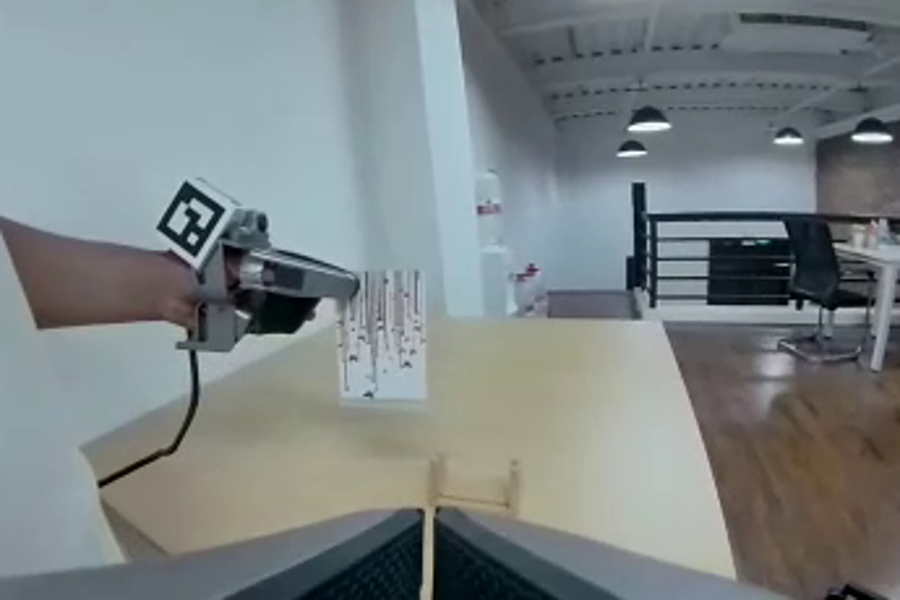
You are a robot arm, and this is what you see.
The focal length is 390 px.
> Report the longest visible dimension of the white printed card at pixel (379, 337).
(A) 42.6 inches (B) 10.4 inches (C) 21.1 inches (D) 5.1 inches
D
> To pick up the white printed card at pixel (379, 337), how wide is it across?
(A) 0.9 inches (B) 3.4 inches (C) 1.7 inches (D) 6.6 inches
B
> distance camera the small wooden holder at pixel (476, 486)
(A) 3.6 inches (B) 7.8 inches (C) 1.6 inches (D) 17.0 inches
D
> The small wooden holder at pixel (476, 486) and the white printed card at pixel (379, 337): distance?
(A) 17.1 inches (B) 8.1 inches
B
